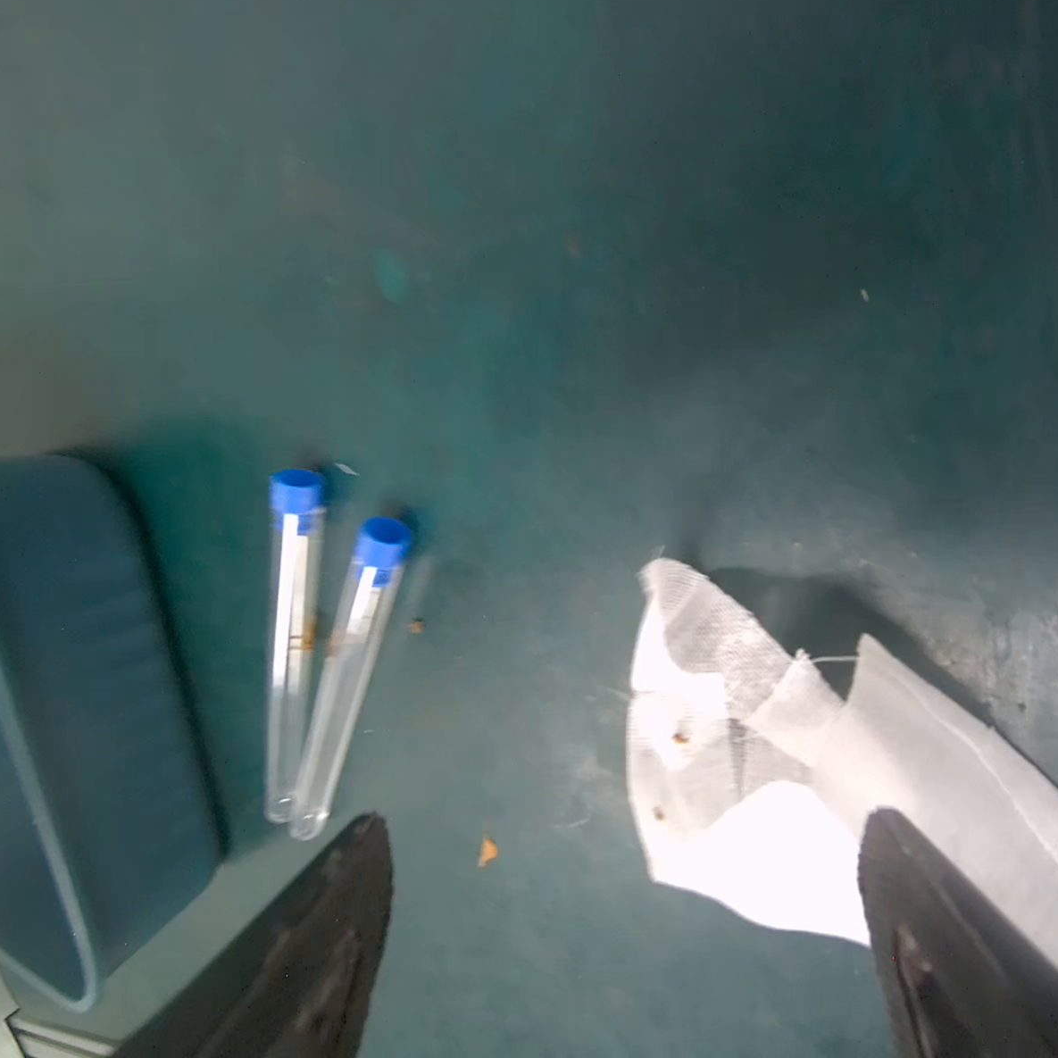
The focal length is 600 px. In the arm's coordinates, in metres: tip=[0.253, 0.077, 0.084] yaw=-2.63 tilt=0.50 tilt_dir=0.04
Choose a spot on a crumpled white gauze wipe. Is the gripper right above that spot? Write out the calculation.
Crumpled white gauze wipe: pixel (804, 758)
Where the gripper would land: (742, 645)
Error right in the image: about 0.018 m
Error up in the image: about -0.023 m
Image right, in the arm's axes = (cos(yaw), sin(yaw)) = (cos(-2.63), sin(-2.63)) = (-0.872, -0.490)
Image up, in the arm's axes = (-sin(yaw), cos(yaw)) = (0.490, -0.872)
Move = error right * image right + error up * image up = 0.018 * (-0.872, -0.490) + (-0.023) * (0.490, -0.872) = (-0.027, 0.011) m
Target = tip + move = (0.253, 0.077) + (-0.027, 0.011) = (0.226, 0.088) m
Distance to move = sqrt((-0.027)^2 + 0.011^2) = 0.029 m
Lined up (within 0.02 m)? 0.029 >= 0.02, so no
